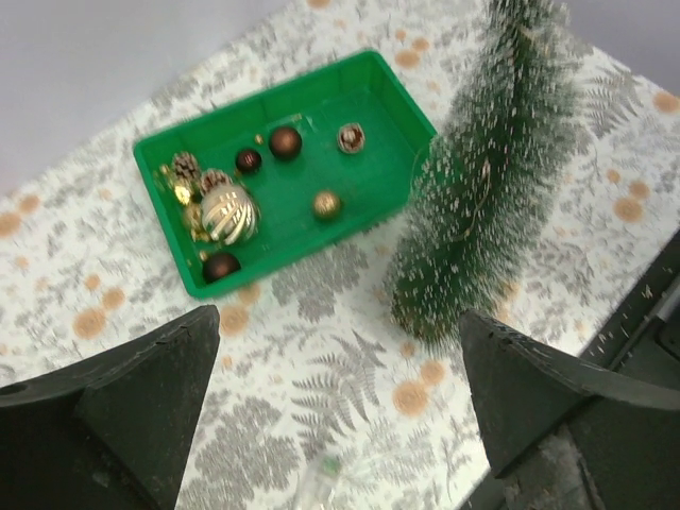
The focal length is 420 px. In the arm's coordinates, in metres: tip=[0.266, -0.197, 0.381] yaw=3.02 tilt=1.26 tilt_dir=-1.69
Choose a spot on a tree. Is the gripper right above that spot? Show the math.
Tree: at (485, 185)
Going straight down, the gripper lands at: (339, 393)
Gap right in the picture: about 0.097 m
Gap up in the picture: about 0.113 m
Picture right, in the arm's axes = (cos(yaw), sin(yaw)) = (cos(3.02), sin(3.02)) = (-0.993, 0.121)
Picture up, in the arm's axes = (-sin(yaw), cos(yaw)) = (-0.121, -0.993)
Move = gap right * picture right + gap up * picture up = 0.097 * (-0.993, 0.121) + 0.113 * (-0.121, -0.993) = (-0.110, -0.100) m
New position = tip + move = (0.266, -0.197) + (-0.110, -0.100) = (0.156, -0.297) m
Distance to move = sqrt((-0.110)^2 + (-0.100)^2) = 0.149 m
Lined up (within 0.02 m)? 0.149 >= 0.02, so no
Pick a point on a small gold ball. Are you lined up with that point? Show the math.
Small gold ball: at (326, 206)
Going straight down, the gripper lands at: (339, 393)
Gap right in the picture: about -0.018 m
Gap up in the picture: about 0.229 m
Picture right, in the arm's axes = (cos(yaw), sin(yaw)) = (cos(3.02), sin(3.02)) = (-0.993, 0.121)
Picture up, in the arm's axes = (-sin(yaw), cos(yaw)) = (-0.121, -0.993)
Move = gap right * picture right + gap up * picture up = -0.018 * (-0.993, 0.121) + 0.229 * (-0.121, -0.993) = (-0.010, -0.230) m
New position = tip + move = (0.266, -0.197) + (-0.010, -0.230) = (0.256, -0.427) m
Distance to move = sqrt((-0.010)^2 + (-0.230)^2) = 0.230 m
Lined up (within 0.02 m)? 0.230 >= 0.02, so no
